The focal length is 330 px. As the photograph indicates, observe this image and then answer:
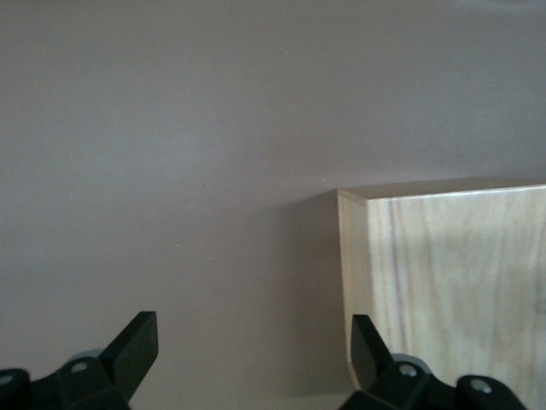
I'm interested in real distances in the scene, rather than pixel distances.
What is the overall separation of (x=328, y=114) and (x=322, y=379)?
1.689 feet

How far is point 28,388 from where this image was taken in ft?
0.33

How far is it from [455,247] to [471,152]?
280mm

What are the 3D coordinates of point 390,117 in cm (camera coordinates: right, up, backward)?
(20.6, 16.4, -59.4)

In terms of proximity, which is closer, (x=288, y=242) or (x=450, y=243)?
(x=450, y=243)

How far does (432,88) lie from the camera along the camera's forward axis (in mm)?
587

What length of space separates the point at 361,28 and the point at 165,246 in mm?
531

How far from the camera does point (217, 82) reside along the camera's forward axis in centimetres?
59.0

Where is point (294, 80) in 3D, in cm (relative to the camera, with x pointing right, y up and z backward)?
(3.4, 22.8, -58.8)

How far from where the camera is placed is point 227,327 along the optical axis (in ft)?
2.12

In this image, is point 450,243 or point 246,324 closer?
point 450,243

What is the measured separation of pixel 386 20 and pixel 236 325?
0.62 metres

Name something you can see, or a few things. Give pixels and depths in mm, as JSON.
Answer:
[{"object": "box", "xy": [452, 274], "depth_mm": 410}]

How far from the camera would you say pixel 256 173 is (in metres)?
0.61

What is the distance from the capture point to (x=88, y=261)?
2.080 feet

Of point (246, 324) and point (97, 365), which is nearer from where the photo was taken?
point (97, 365)

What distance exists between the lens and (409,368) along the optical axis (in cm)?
10.3

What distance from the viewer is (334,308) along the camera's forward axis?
63.8 centimetres
